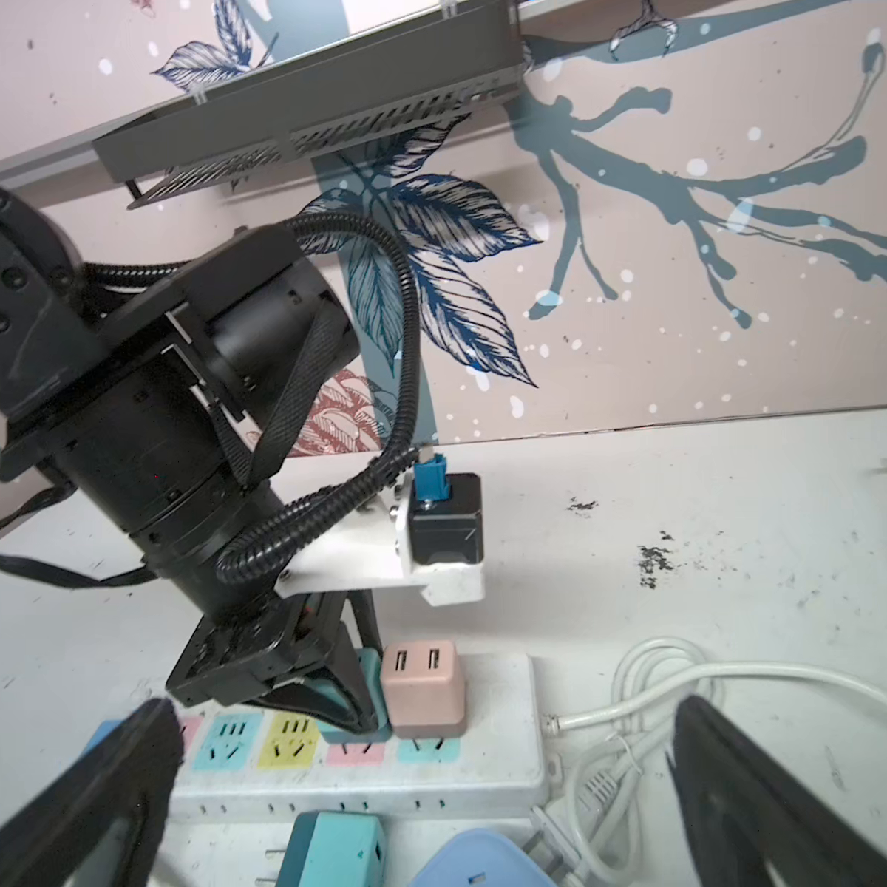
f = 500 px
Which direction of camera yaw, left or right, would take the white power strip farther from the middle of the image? Right
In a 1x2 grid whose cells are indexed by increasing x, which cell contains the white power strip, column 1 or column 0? Column 0
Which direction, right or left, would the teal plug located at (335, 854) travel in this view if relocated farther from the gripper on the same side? Left
